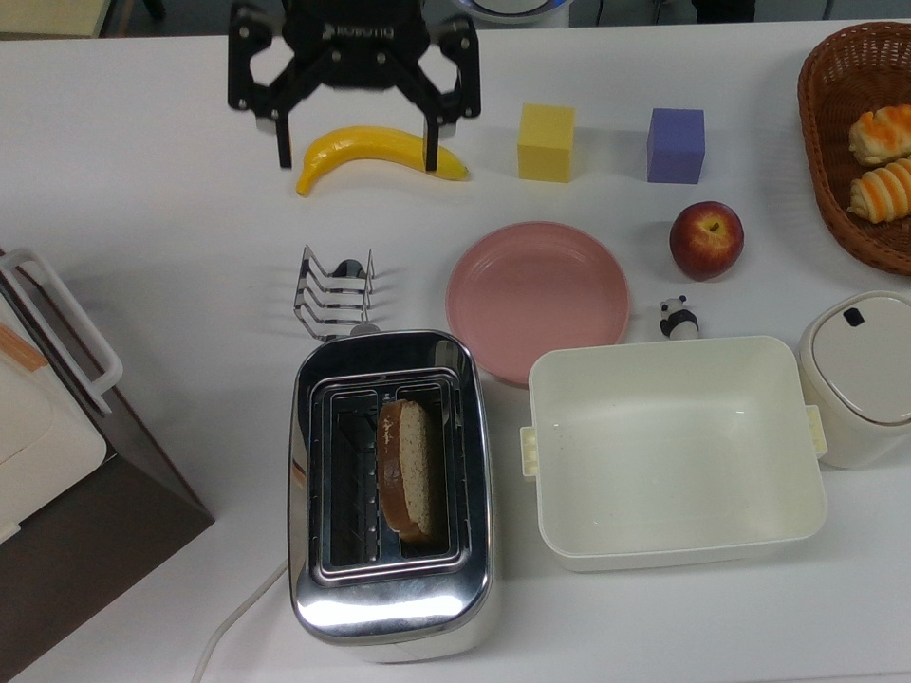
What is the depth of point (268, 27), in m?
0.484
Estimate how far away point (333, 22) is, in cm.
45.9
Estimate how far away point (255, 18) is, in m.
0.479
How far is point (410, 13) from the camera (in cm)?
47.6
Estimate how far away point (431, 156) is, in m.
0.564
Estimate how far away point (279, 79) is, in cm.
52.1
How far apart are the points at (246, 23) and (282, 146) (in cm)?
8.3
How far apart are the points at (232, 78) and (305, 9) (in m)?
0.068
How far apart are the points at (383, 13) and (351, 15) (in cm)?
1.7
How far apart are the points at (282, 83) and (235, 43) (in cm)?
4.6
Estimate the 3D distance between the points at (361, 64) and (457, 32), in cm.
6.1
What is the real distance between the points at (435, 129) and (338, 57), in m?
0.080
